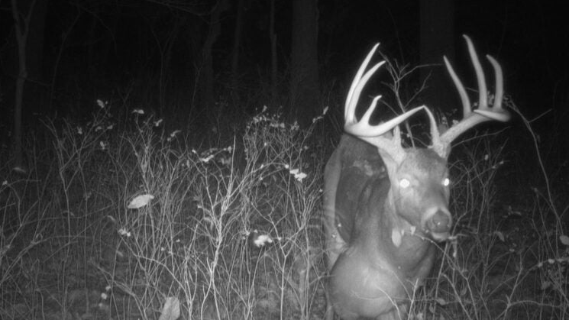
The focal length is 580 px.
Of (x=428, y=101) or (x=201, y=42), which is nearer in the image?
(x=428, y=101)

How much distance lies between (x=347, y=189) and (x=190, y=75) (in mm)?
14414

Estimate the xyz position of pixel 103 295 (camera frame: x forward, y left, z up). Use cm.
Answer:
(363, 115, -86)

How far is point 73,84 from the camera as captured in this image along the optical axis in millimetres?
18108

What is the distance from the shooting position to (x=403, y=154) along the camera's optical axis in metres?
3.61

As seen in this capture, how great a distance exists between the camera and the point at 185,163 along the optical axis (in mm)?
5252

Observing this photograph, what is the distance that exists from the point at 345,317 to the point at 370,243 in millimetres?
523

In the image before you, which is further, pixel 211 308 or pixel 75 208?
pixel 75 208

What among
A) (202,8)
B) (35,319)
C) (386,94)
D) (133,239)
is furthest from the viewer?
(202,8)

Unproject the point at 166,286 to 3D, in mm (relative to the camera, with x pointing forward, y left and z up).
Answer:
(4712, 968, -1043)

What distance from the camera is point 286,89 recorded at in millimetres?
10486

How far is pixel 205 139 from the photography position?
8126 mm

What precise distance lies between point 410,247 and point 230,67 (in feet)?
53.7

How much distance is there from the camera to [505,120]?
12.2ft

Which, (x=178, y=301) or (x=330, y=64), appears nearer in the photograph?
(x=178, y=301)

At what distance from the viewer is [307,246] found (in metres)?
4.35

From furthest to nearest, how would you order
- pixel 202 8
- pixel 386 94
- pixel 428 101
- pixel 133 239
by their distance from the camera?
pixel 202 8 > pixel 386 94 > pixel 428 101 > pixel 133 239

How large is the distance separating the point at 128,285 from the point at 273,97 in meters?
5.14

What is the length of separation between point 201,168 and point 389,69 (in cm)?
235

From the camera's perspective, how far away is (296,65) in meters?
9.71

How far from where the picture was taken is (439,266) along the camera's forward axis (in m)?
4.88

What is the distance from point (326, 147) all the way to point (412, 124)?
4.94ft

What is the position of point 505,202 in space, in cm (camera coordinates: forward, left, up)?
(709, -270, -51)
